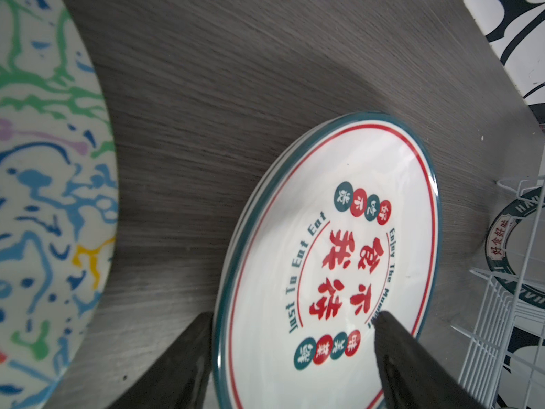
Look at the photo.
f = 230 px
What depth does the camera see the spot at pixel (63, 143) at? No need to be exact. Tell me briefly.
Somewhere near 9 centimeters.

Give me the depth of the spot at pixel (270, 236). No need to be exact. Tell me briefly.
Somewhere near 12 centimeters.

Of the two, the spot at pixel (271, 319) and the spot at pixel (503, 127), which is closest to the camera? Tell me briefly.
It looks like the spot at pixel (271, 319) is nearer.

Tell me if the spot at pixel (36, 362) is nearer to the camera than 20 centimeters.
Yes

